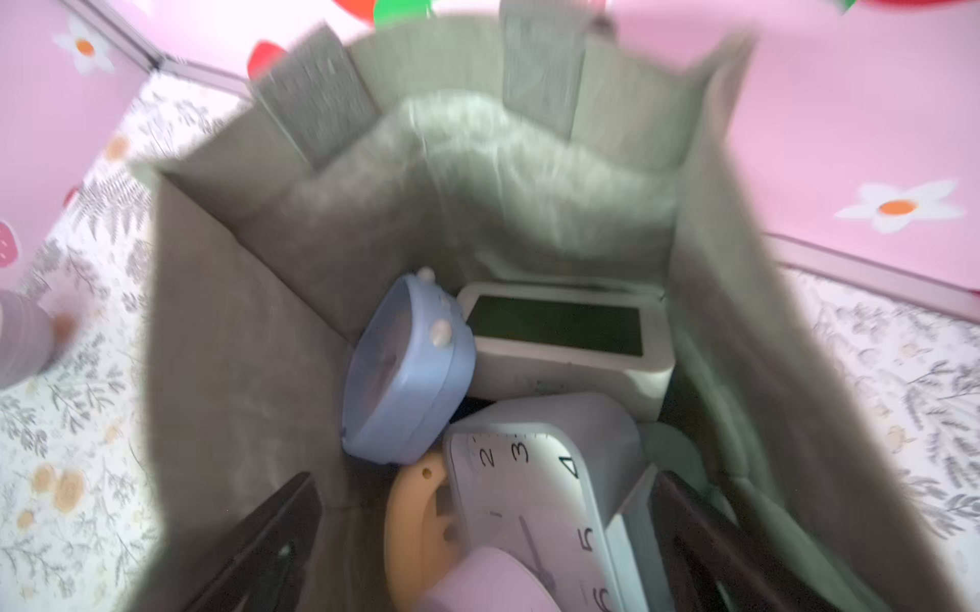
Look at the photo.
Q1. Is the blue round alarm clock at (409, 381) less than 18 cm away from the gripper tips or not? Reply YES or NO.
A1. YES

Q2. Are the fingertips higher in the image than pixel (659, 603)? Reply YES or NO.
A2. YES

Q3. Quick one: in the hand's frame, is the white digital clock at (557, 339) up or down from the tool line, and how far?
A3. down by 2.1 cm

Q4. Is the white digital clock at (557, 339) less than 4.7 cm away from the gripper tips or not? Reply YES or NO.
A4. NO

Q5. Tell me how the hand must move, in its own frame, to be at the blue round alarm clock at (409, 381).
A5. left by 4.0 cm, down by 2.6 cm, forward by 7.8 cm

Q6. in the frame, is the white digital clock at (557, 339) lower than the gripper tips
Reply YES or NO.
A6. NO

